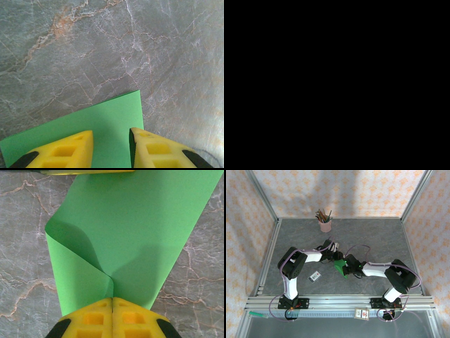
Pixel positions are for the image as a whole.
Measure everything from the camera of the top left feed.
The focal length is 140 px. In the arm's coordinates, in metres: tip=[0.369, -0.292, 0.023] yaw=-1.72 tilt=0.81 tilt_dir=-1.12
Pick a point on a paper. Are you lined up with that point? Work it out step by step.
Paper: pixel (105, 119)
Where the gripper would land, going straight down: (103, 131)
Error right in the picture ≈ 0.001 m
Error up in the picture ≈ 0.008 m
Picture right, in the arm's axes = (cos(yaw), sin(yaw)) = (cos(-1.72), sin(-1.72)) = (-0.149, -0.989)
Picture up, in the arm's axes = (-sin(yaw), cos(yaw)) = (0.989, -0.149)
Move = error right * picture right + error up * picture up = 0.001 * (-0.149, -0.989) + 0.008 * (0.989, -0.149) = (0.008, -0.002) m
Goal = tip + move = (0.369, -0.292) + (0.008, -0.002) = (0.377, -0.294) m
Length of the move = sqrt(0.008^2 + (-0.002)^2) = 0.008 m
Lined up (within 0.02 m)? 0.008 < 0.02, so yes
